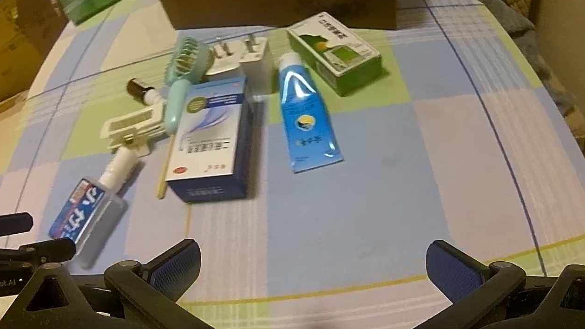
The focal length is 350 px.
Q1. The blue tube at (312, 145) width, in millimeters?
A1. approx. 42 mm

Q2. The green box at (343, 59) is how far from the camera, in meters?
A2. approx. 0.347 m

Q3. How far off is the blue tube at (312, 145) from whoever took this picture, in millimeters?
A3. approx. 325 mm

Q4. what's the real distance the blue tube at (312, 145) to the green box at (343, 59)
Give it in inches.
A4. approx. 3.8 in

